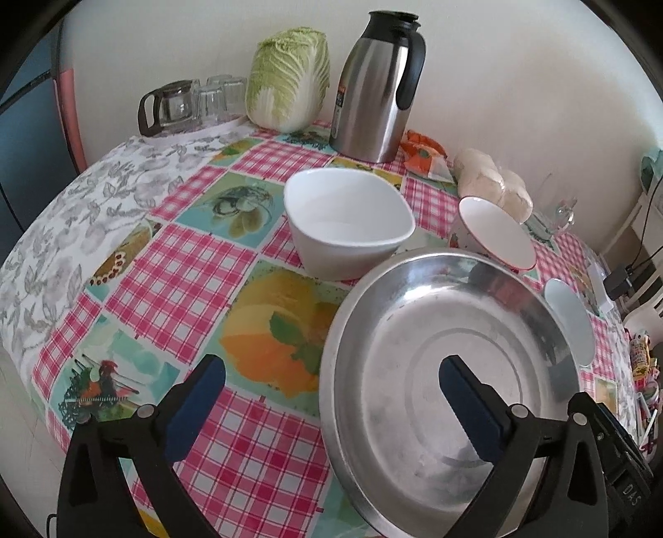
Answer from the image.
Q: From the camera's point of view, how much farther is the surface at (x=408, y=329) than the surface at (x=355, y=443)? Answer in mm. No need to be exact.
A: ~59 millimetres
Q: Tell me whether the surface at (x=426, y=327) is closer to the camera than the surface at (x=183, y=425).
A: no
Q: Calculate the distance from the surface at (x=408, y=329) to the surface at (x=382, y=463). Answer in mm. No need to be exact.
A: ~100 millimetres
Q: How far into the scene is the surface at (x=211, y=383), counting from the camera? Answer in mm. No need to be exact.
A: ~90 millimetres
Q: For this image, determine the depth of the surface at (x=382, y=463). Answer in mm. No need to be exact.
A: ~123 millimetres
Q: Please estimate how far the surface at (x=217, y=278) lies from the surface at (x=183, y=425). Answer in mm. No need to be exact.
A: ~168 millimetres
